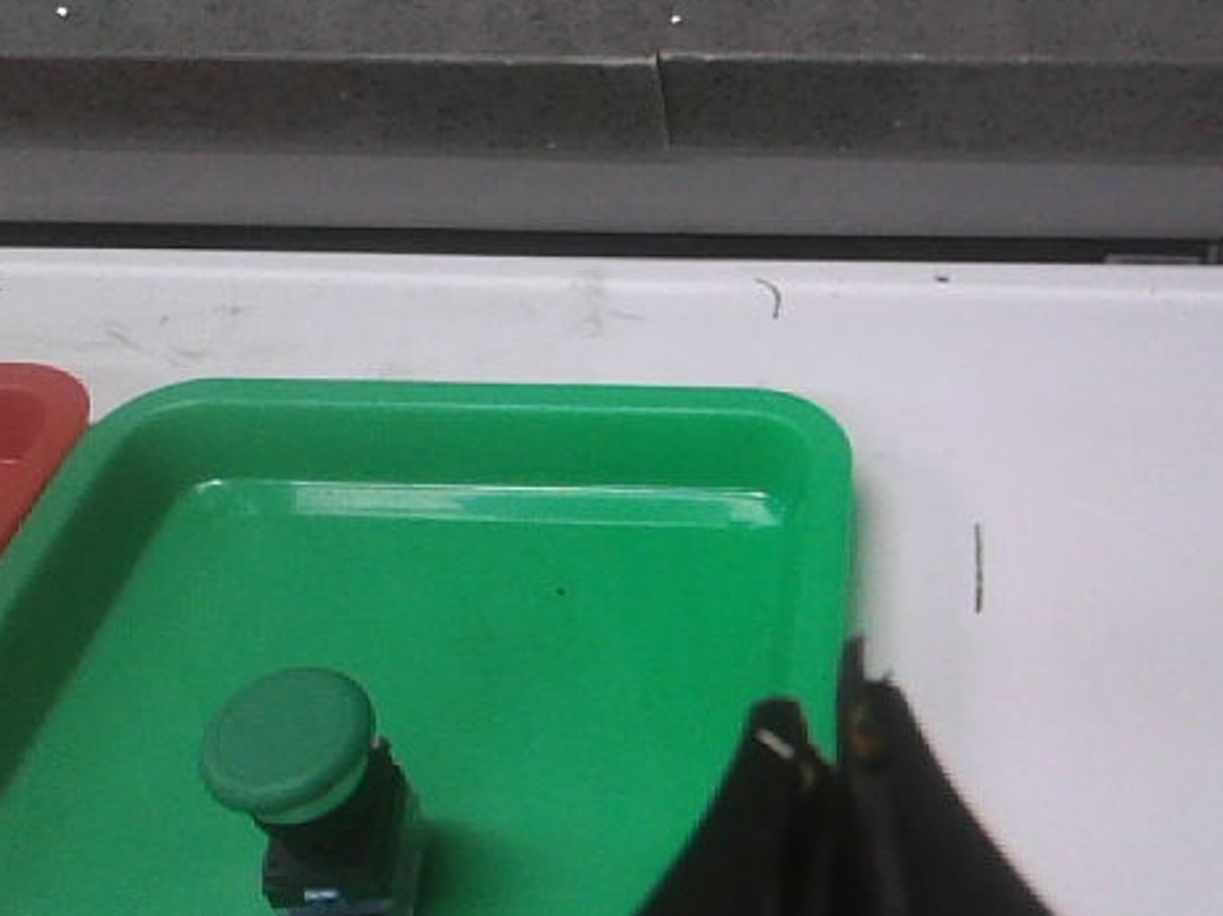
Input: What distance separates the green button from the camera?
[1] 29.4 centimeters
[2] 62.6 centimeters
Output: 1
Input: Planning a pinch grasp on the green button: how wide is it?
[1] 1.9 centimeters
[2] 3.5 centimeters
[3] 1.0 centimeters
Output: 2
